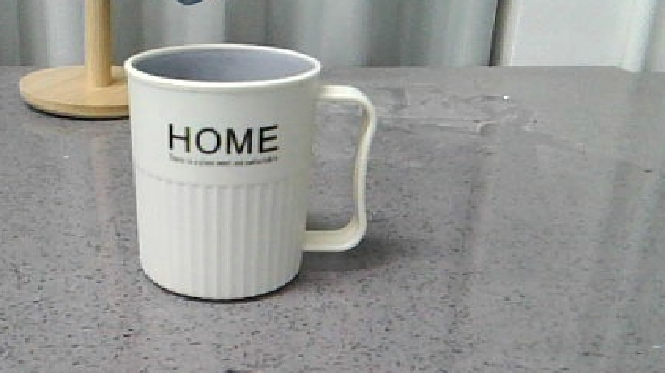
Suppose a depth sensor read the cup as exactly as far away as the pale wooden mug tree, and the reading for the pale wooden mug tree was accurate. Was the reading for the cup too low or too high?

too high

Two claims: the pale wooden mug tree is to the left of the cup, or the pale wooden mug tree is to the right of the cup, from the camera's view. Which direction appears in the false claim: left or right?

right

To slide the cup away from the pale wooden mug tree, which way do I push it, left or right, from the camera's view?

right

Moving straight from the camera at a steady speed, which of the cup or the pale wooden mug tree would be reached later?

the pale wooden mug tree

